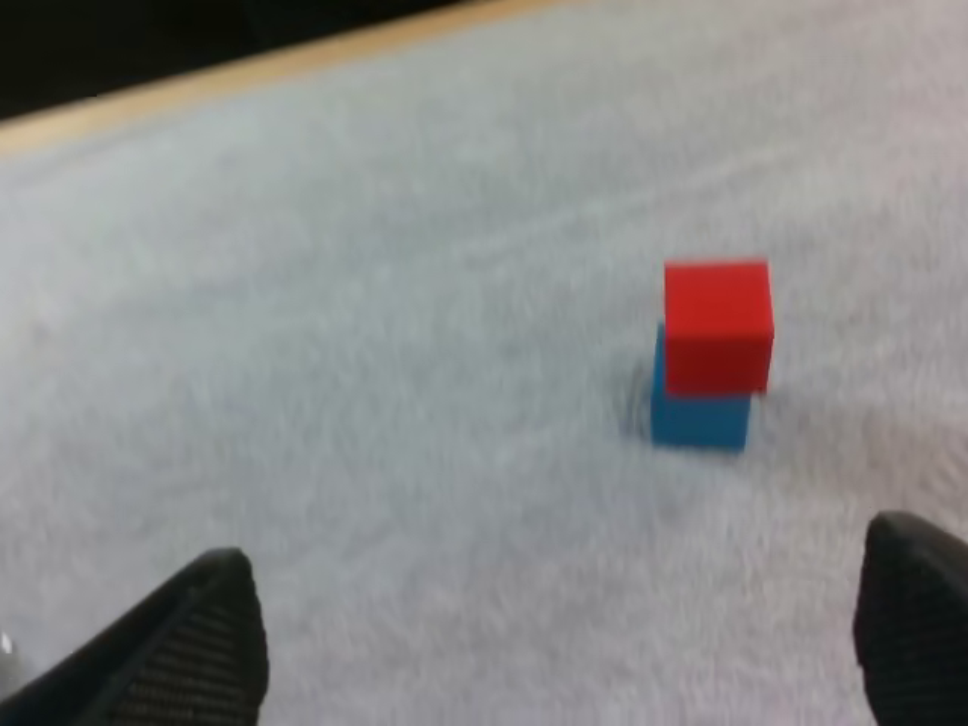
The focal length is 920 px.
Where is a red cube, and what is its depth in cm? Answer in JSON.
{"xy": [717, 301], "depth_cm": 32.4}
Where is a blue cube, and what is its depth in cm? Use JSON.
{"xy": [684, 422], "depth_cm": 37.3}
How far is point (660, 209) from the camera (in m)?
0.50
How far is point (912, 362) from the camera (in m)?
0.40
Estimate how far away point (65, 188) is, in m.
0.59
